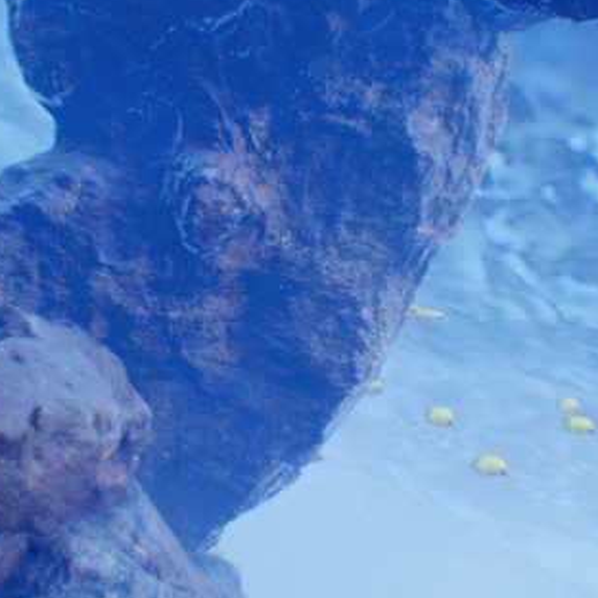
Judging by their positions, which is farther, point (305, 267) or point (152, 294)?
point (305, 267)

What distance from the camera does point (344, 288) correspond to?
361 inches

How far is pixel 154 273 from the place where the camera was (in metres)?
8.07

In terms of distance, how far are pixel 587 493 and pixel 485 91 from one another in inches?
976

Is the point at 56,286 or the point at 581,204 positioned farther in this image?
the point at 581,204

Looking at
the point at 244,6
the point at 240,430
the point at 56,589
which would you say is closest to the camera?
the point at 56,589

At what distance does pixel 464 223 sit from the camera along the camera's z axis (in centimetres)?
1490

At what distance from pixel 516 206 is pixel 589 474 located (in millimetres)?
17233

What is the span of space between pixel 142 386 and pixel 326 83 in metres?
5.04

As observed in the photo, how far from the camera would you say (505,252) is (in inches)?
602

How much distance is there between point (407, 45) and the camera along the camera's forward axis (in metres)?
8.34

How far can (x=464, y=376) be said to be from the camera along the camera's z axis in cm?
2269

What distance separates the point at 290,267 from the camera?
8.88 metres

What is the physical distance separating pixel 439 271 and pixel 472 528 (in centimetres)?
3480

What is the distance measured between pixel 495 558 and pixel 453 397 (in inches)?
1383

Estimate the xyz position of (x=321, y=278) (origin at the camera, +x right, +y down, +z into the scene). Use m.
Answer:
(0.29, -0.29, 9.00)

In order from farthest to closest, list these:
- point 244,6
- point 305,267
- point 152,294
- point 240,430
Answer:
1. point 240,430
2. point 305,267
3. point 152,294
4. point 244,6

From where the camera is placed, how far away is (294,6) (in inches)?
304

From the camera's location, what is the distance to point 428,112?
886 cm

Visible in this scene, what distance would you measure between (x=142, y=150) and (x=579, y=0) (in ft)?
18.3

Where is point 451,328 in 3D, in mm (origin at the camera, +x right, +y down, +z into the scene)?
(4726, 945, 19852)

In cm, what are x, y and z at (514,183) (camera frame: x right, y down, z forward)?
(438, -239, 1311)

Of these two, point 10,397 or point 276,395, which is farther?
point 276,395
